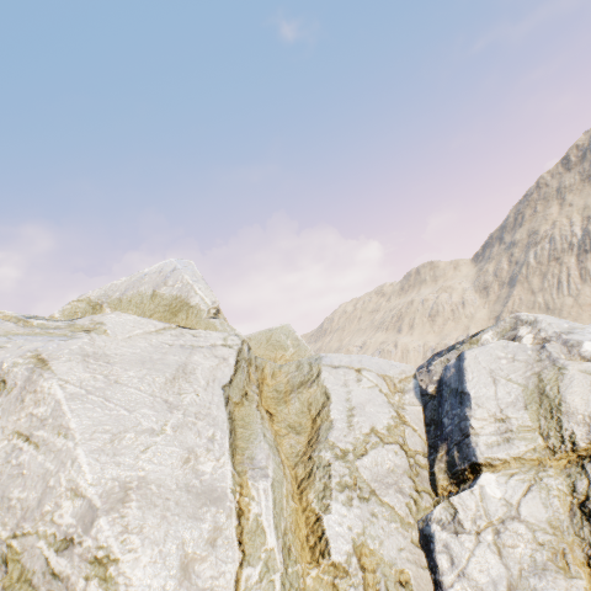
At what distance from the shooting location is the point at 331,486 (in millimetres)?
7271

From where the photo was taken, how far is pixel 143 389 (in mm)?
7525

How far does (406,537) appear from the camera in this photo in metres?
6.92

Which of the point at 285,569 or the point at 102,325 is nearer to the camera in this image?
the point at 285,569

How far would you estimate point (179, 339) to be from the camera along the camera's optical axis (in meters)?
9.33

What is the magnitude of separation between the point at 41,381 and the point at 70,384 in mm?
474

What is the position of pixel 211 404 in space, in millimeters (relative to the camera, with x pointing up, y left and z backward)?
(-2204, 1663, -7838)

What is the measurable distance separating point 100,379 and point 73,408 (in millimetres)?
825

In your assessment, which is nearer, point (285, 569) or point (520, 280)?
point (285, 569)

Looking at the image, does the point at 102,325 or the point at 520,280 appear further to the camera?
the point at 520,280

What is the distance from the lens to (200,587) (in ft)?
16.0

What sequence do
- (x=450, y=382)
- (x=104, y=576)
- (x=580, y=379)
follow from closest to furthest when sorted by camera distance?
(x=104, y=576) < (x=580, y=379) < (x=450, y=382)

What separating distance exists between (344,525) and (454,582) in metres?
1.95

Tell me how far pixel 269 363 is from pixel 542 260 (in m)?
74.8

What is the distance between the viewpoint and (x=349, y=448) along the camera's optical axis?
8260 millimetres

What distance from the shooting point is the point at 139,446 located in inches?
251

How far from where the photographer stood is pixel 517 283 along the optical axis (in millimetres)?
71561

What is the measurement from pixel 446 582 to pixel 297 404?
16.1 feet

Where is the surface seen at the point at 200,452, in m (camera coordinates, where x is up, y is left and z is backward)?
(-2.72, 1.62, -6.70)

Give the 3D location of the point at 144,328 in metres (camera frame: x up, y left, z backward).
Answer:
(-0.79, 3.41, -9.19)

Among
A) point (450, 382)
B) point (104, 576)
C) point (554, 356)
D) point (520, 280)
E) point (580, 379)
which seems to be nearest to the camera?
point (104, 576)

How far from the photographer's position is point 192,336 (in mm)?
9615

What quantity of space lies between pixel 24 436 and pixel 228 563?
12.6 ft
